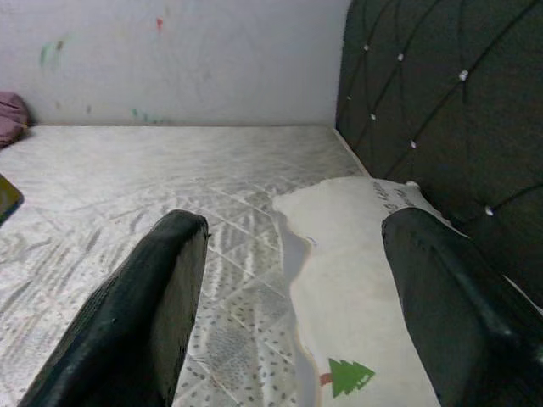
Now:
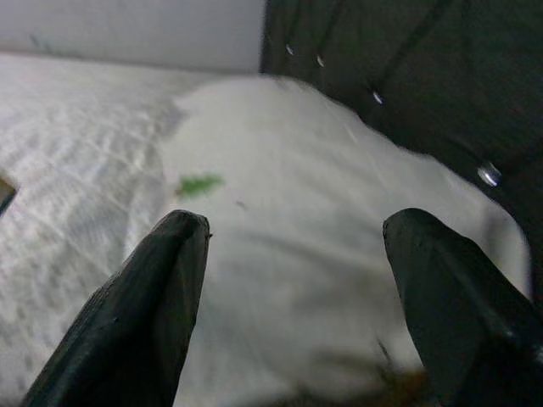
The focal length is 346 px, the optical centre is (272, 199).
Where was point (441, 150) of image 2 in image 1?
out of view
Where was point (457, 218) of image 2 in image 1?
out of view
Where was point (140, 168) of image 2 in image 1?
[251, 272]
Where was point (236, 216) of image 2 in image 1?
out of view
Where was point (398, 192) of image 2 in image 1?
out of view
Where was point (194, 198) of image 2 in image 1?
[350, 388]
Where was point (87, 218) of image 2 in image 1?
[222, 344]
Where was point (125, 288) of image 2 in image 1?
on the gripper
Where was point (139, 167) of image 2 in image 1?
[250, 271]
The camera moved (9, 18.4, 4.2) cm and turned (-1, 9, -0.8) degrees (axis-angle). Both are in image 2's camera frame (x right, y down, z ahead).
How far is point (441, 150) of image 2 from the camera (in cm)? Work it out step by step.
In image 1: out of view, so can't triangulate
Estimated depth ≈ 40.8 cm
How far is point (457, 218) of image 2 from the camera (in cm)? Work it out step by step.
In image 1: out of view, so can't triangulate
Estimated depth ≈ 29.7 cm
